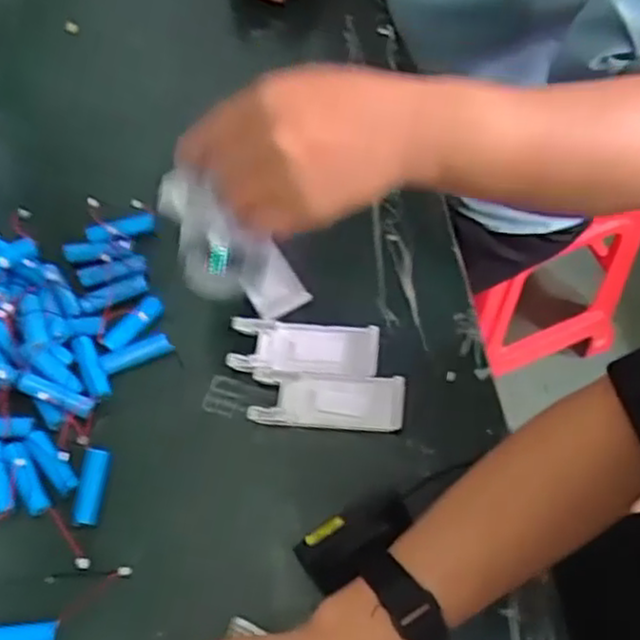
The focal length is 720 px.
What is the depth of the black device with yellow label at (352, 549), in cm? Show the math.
Opposite edges: (306, 574), (405, 503)
Actual span ≈ 7.3 cm
Span in the image = √((405 - 306)² + (574 - 503)²) = 122 px
Distance = focal length · actual span / span in the image = 720 · 7.3 / 122 = 43.1 cm
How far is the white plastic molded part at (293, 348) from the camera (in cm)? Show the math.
Opposite edges: (226, 356), (377, 365)
Actual span ≈ 11.0 cm
Span in the image = √((377 - 226)² + (365 - 356)²) = 151 px
Distance = focal length · actual span / span in the image = 720 · 11.0 / 151 = 52.5 cm
